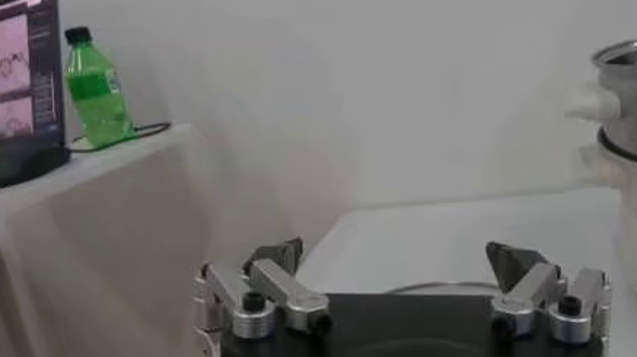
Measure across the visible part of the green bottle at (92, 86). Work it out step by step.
Physical size: about 6.7 cm
Opposite edges: (69, 94), (117, 78)
Size in pixels = sqrt((117 - 69)^2 + (94 - 78)^2) = 51 px
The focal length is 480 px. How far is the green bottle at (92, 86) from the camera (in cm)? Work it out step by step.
Distance = focal length * physical size / size in pixels = 480 * 6.7 / 51 = 63.1 cm
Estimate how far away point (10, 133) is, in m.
0.77
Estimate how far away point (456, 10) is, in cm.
70.0
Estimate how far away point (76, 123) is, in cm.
73.6
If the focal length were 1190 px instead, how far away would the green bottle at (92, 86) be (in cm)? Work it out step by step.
Distance = focal length * physical size / size in pixels = 1190 * 6.7 / 51 = 156.3 cm
